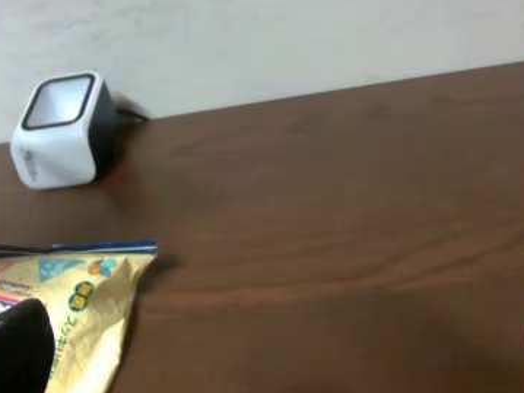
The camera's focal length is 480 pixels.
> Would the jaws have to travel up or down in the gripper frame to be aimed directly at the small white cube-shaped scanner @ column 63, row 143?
It's down.
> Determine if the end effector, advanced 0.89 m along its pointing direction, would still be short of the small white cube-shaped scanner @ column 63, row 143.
nope
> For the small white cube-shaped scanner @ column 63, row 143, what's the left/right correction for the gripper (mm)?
About 223 mm to the left, I think.
